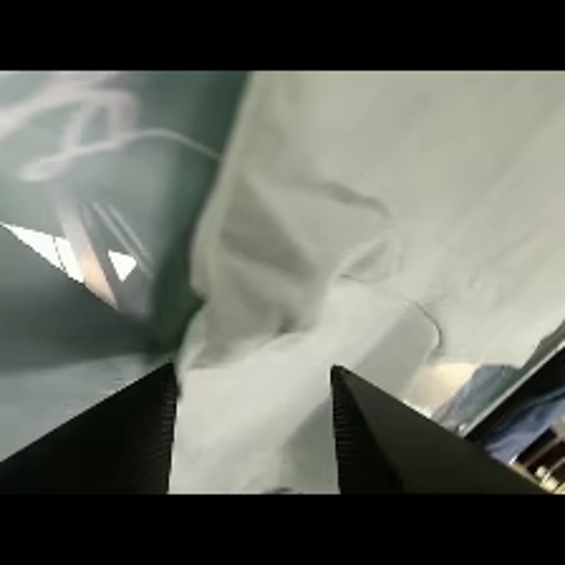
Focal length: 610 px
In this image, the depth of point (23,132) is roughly 97 millimetres.
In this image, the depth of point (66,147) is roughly 103 millimetres.
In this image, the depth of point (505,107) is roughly 183 millimetres.
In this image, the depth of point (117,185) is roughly 115 millimetres.
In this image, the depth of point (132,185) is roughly 118 millimetres.
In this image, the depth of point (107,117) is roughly 103 millimetres.
